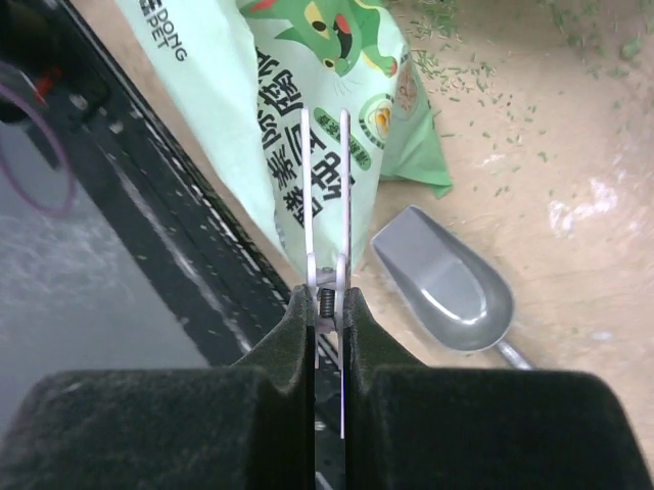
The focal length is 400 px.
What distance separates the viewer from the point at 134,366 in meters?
0.455

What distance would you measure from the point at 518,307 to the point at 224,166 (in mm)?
295

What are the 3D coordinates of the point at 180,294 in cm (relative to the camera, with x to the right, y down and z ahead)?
(-16.7, 4.8, 43.7)

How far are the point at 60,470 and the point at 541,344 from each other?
407 millimetres

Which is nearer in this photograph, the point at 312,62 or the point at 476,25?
the point at 312,62

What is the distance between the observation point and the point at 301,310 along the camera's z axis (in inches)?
4.60

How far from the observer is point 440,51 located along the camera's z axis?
0.374 meters

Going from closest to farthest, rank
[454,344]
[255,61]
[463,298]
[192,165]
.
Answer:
[255,61], [454,344], [463,298], [192,165]

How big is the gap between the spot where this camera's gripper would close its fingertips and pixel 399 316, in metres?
0.260

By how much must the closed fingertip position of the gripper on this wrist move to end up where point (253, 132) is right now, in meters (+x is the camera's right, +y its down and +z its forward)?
(-0.042, -0.079, 0.066)

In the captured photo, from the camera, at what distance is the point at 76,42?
447 mm

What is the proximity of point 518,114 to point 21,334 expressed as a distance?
607mm

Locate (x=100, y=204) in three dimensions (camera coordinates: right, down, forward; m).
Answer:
(-0.265, -0.052, 0.452)

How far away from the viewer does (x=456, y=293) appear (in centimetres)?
38.0

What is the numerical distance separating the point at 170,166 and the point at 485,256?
0.342 metres

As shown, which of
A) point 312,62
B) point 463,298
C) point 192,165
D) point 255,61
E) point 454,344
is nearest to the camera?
point 255,61

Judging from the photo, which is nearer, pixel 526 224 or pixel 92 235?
pixel 526 224

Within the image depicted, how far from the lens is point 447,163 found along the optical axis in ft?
1.243

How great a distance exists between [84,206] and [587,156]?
1.718 ft

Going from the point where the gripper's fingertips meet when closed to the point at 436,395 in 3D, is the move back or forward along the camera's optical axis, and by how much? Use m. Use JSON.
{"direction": "back", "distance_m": 0.117}

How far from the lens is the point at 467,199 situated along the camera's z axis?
1.236 feet

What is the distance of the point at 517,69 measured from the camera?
0.361 meters

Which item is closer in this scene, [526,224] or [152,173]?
[526,224]

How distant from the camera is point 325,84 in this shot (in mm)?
276

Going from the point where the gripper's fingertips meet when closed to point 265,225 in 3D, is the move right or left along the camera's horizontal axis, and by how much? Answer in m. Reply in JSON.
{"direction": "left", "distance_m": 0.036}

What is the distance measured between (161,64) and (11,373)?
47.7 centimetres

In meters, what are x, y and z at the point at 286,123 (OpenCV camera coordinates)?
(-0.029, -0.078, 0.245)
